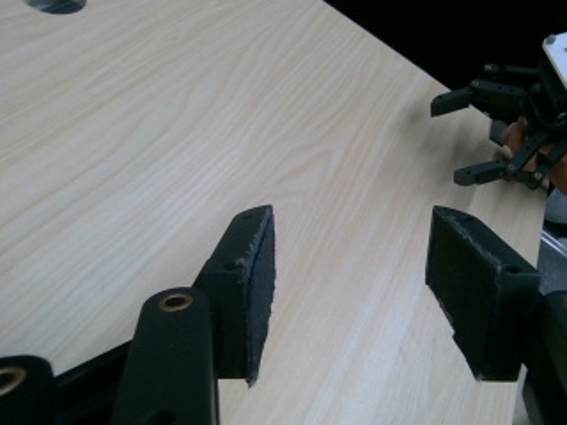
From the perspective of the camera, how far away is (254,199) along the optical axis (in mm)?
311

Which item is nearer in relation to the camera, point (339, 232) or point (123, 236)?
point (123, 236)

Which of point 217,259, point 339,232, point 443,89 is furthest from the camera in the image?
point 443,89

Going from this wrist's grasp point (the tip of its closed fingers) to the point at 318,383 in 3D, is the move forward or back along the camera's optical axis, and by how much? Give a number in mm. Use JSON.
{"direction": "forward", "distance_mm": 142}

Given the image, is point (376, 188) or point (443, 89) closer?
point (376, 188)

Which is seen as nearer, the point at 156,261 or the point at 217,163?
the point at 156,261

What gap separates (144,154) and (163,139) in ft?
0.073

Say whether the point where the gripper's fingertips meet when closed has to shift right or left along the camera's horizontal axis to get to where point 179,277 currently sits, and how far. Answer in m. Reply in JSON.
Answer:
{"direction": "left", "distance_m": 0.089}

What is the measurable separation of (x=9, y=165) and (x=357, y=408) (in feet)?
0.923

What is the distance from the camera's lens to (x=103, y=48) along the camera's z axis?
1.128 feet

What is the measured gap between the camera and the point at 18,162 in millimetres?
274

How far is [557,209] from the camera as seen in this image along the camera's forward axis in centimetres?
133.1

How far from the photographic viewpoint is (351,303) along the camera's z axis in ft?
0.948

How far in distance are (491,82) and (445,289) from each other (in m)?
0.353

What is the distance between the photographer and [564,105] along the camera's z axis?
30.4 centimetres

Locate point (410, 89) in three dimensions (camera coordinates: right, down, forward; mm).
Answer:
(151, -147, 445)

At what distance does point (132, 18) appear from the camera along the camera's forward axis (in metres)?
0.373

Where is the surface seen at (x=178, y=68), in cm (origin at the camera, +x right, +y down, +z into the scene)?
(-9.4, -13.1, 35.8)

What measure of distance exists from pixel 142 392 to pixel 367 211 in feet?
0.987

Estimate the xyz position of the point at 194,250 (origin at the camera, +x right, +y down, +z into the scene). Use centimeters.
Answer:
(-6.2, 2.7, 27.7)

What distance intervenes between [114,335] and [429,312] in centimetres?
22.9

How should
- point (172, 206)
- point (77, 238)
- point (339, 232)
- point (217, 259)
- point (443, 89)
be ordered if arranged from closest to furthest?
point (217, 259) < point (77, 238) < point (172, 206) < point (339, 232) < point (443, 89)

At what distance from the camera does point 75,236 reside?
259mm

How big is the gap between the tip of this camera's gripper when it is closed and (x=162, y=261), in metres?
0.186

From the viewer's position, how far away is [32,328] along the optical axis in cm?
22.7

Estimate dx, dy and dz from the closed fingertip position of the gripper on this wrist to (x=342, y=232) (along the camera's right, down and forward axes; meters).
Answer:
(0.030, 0.009, 0.207)
